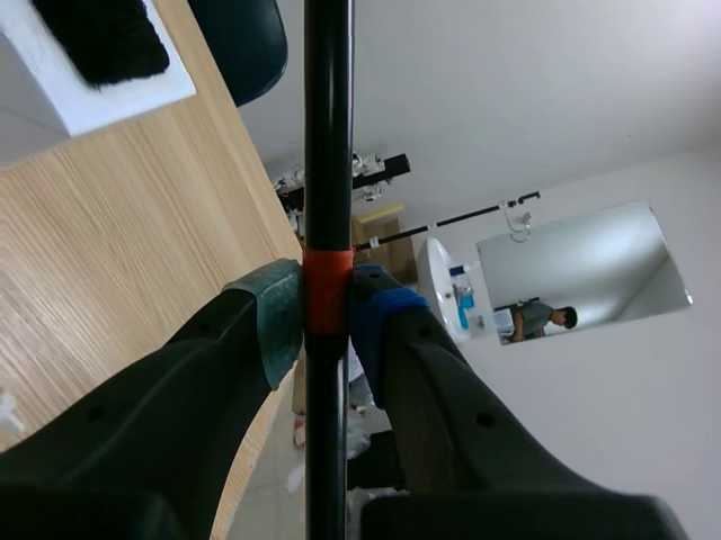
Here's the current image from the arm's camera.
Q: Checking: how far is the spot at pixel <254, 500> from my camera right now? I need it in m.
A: 1.48
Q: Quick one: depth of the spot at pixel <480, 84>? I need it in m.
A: 1.73
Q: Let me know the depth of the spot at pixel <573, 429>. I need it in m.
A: 2.16
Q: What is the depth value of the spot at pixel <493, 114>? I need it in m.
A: 1.88
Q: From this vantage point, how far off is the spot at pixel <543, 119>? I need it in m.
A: 1.94
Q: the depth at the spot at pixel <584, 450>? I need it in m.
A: 2.13
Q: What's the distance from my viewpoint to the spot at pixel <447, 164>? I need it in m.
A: 2.16
